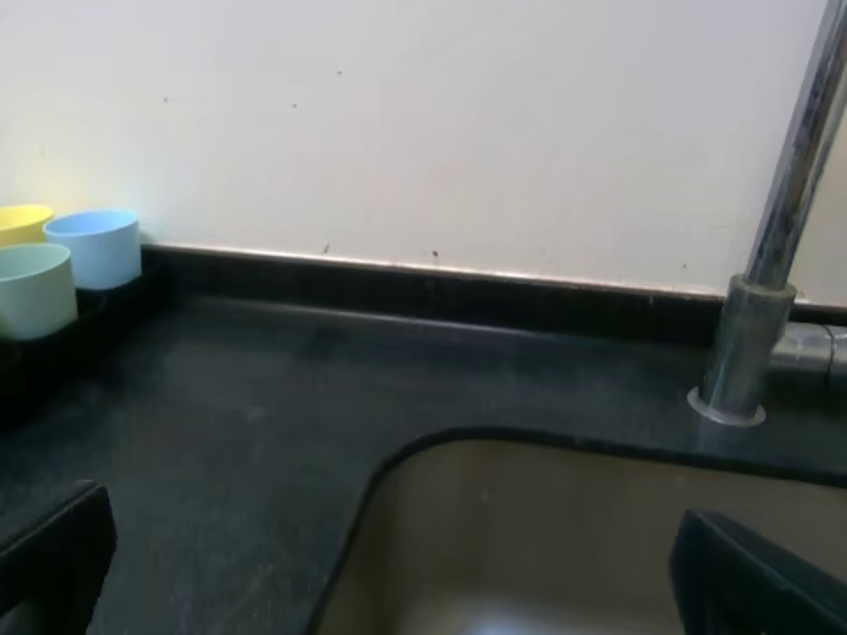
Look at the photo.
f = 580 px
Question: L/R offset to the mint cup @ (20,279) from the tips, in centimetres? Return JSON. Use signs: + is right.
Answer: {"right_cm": -26.0}

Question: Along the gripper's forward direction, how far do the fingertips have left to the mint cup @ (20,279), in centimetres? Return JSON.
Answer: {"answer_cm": 28.5}

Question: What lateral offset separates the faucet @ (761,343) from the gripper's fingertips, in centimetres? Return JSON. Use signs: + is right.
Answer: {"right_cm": 22.3}

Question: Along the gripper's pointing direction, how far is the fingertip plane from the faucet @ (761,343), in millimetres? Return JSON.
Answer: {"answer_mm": 241}

